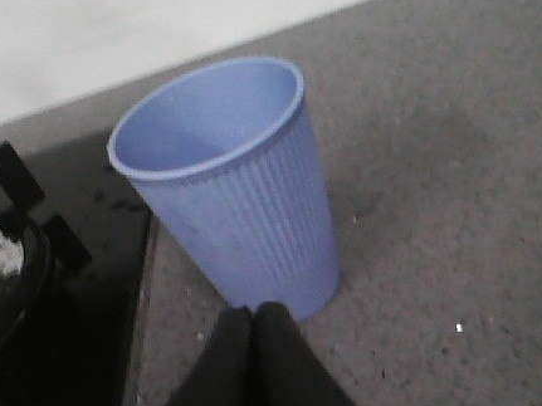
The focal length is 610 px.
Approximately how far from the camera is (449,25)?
1.516 feet

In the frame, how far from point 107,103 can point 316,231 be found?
361 mm

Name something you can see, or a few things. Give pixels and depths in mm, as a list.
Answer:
- grey tabletop (492,211): 299 mm
- blue cup (234,185): 221 mm

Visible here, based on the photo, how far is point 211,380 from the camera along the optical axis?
8.6 cm

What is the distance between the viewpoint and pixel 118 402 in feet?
0.927

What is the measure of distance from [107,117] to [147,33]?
94 mm

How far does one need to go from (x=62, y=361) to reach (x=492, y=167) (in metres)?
0.241

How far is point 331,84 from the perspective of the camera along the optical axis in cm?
45.3

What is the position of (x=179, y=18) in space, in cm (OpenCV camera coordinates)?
(-8.5, -17.1, 56.5)

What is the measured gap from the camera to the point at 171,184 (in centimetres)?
22.0

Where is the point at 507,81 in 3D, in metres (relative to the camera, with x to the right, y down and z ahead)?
(0.145, -0.075, 0.380)

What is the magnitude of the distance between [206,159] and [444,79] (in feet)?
0.633

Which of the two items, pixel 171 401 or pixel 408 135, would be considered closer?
pixel 171 401

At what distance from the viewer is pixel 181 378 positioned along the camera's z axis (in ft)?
0.932

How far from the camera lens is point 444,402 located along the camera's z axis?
9.23 inches

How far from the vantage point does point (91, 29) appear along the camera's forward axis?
0.563m

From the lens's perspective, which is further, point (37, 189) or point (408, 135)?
point (37, 189)

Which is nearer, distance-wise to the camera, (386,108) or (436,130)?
(436,130)
